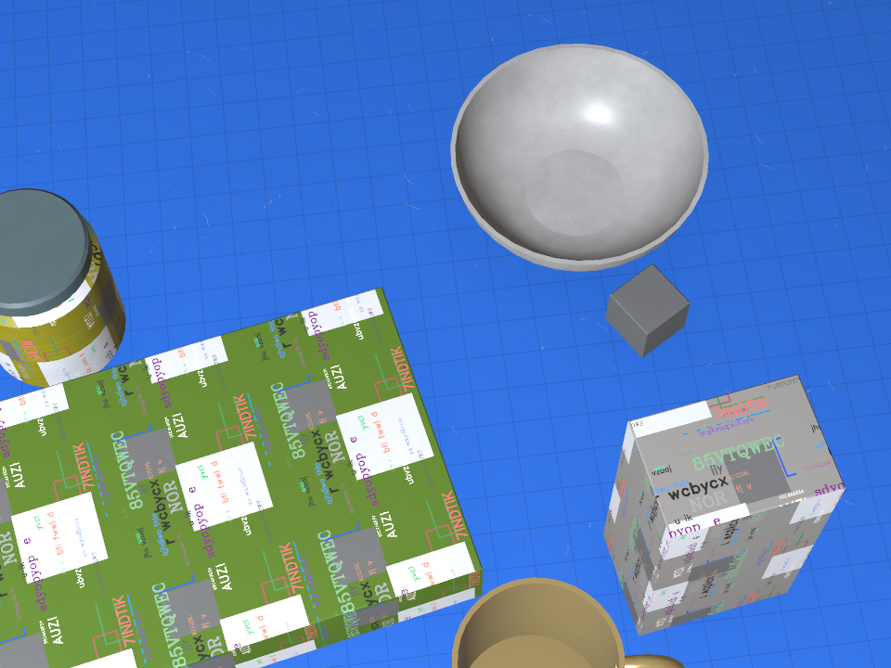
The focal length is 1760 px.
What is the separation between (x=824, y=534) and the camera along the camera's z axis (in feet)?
3.404

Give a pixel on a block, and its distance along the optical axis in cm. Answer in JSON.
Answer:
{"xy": [647, 310], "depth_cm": 106.3}

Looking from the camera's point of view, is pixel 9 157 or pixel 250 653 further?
pixel 9 157

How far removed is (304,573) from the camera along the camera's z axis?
0.977 m

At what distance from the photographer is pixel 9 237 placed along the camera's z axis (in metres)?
1.003

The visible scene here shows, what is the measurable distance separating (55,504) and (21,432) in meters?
0.050

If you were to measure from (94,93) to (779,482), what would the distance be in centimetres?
55.6

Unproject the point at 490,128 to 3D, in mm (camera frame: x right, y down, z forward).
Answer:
(29, -132, 1131)

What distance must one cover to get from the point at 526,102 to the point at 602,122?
52 mm

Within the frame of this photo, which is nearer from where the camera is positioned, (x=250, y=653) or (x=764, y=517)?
(x=764, y=517)

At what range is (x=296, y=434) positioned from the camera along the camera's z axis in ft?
3.323

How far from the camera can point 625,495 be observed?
3.086 feet

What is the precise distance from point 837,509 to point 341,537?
0.297 metres

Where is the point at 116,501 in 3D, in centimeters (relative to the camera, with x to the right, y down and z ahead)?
(-18.6, 9.5, 99.6)

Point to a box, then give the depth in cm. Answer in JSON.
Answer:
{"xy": [718, 503], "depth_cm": 86.2}

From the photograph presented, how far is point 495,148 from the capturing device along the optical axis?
113.4cm

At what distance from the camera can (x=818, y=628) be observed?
3.325ft

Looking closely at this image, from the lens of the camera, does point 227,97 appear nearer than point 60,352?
No

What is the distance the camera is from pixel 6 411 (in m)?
1.021
